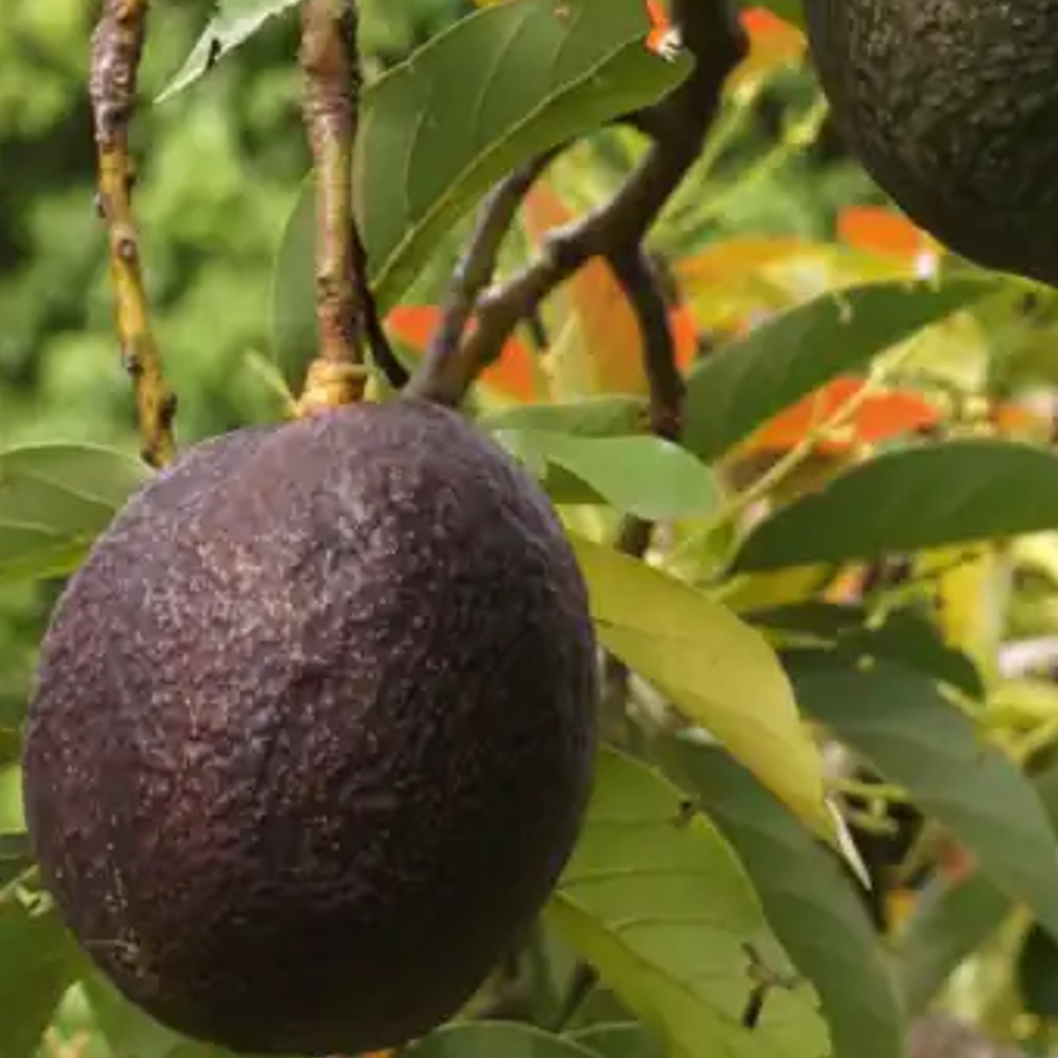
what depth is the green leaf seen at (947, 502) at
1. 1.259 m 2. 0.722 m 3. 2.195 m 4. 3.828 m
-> 2.
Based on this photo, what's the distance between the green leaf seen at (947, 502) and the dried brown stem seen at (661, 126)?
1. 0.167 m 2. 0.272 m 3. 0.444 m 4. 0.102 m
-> 4.
